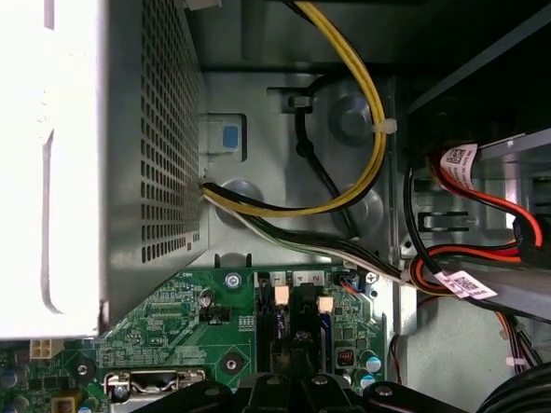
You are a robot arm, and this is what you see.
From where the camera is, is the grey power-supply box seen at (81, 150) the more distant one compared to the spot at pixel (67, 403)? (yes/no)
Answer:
No.
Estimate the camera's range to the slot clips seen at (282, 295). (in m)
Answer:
0.180
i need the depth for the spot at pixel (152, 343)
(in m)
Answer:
0.186
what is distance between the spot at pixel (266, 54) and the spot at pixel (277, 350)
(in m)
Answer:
0.139
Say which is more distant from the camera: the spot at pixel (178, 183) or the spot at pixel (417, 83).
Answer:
spot at pixel (417, 83)
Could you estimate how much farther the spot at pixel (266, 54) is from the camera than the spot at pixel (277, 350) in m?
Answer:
0.049
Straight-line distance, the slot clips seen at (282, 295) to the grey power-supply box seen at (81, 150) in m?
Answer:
0.143
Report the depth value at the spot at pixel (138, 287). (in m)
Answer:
0.065
